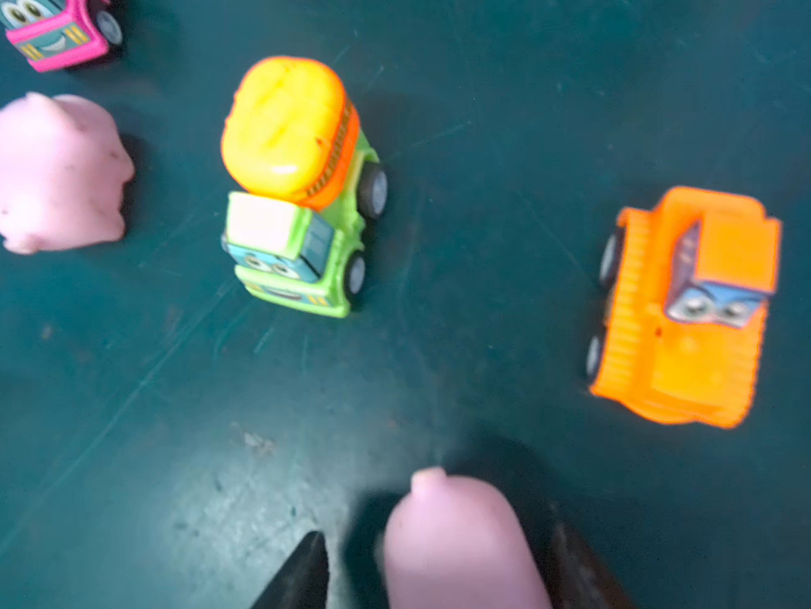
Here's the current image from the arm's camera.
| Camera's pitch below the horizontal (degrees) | 72° |
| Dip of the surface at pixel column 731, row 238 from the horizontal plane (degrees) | 1° |
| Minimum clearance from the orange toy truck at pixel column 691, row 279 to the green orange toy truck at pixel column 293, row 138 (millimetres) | 57 mm |
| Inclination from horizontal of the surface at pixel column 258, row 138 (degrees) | 3° |
